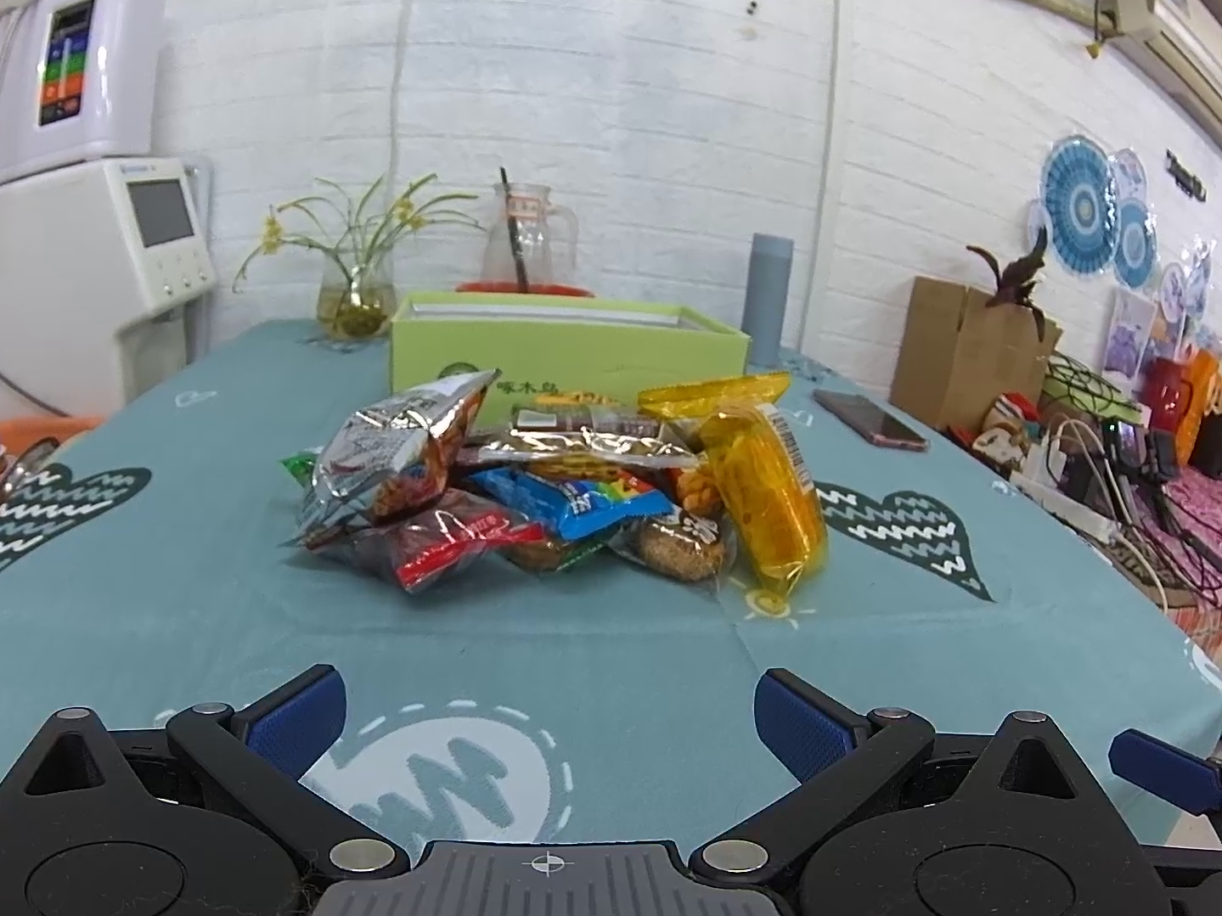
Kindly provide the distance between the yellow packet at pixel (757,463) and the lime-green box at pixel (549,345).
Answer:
20.8 cm
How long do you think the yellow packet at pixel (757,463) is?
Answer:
9.6 cm
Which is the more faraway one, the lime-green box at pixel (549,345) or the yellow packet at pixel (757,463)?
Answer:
The lime-green box
